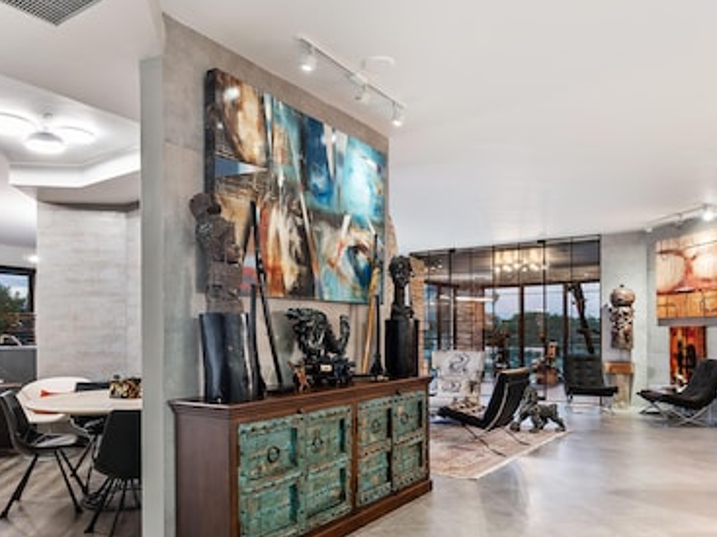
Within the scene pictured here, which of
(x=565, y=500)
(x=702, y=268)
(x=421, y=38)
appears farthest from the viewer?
(x=702, y=268)

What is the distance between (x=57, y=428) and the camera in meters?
5.13

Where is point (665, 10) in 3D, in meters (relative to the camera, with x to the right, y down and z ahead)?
(1.66, -1.40, 3.35)

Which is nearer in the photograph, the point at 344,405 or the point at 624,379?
the point at 344,405

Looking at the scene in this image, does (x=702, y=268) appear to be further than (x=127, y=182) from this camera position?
Yes

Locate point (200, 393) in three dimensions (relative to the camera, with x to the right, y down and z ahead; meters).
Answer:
(-0.93, 0.73, 3.25)

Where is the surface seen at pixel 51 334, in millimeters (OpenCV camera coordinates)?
(-3853, 836, 6874)

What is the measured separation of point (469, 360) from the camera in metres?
9.30

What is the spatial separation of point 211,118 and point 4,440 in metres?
5.02

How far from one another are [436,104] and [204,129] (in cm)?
200

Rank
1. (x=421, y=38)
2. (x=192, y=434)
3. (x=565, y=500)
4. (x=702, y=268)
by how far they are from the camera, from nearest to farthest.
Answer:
(x=192, y=434)
(x=421, y=38)
(x=565, y=500)
(x=702, y=268)

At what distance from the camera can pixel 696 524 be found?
405 centimetres

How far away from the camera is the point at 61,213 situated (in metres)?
7.08

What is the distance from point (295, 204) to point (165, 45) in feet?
4.27

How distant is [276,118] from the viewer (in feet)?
12.7

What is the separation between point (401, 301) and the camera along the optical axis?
188 inches

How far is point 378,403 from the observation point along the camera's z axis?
404 cm

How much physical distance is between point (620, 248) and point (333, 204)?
329 inches

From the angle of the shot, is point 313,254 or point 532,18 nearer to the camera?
point 532,18

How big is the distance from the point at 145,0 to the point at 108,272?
17.0 ft

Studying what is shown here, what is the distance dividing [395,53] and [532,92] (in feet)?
4.20

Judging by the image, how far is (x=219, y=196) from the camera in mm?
3381

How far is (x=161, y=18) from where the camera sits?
3053 mm
